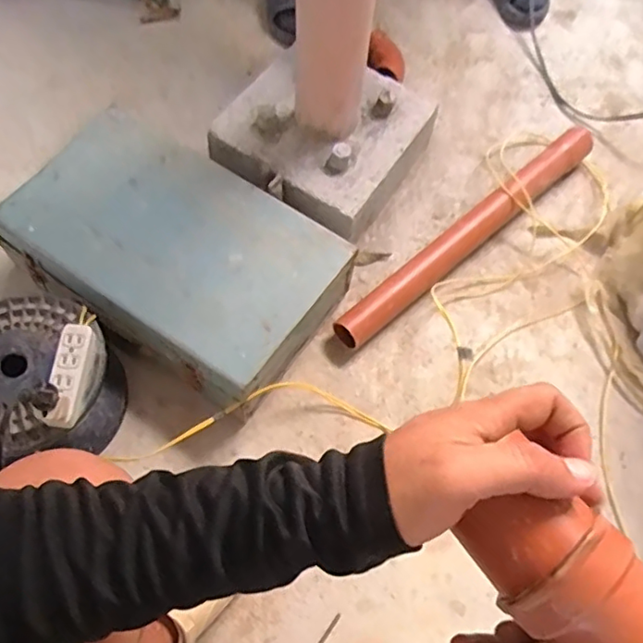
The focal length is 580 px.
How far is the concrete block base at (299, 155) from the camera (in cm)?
105.1
